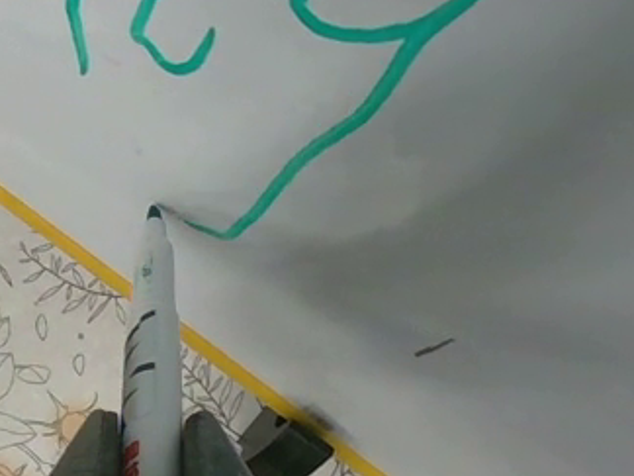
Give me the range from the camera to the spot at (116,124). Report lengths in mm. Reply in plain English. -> 174 millimetres from the camera.
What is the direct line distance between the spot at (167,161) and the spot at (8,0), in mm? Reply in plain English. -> About 44 millimetres.
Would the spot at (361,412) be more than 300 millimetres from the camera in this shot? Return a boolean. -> False
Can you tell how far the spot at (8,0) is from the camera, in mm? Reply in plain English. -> Close to 164 millimetres.
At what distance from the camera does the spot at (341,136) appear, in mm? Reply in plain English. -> Around 150 millimetres.
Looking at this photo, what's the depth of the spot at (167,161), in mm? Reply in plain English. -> The spot at (167,161) sits about 175 millimetres away.
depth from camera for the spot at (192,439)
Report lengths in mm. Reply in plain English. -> Maybe 122 millimetres.
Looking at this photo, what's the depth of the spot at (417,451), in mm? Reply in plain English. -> 200 millimetres from the camera.
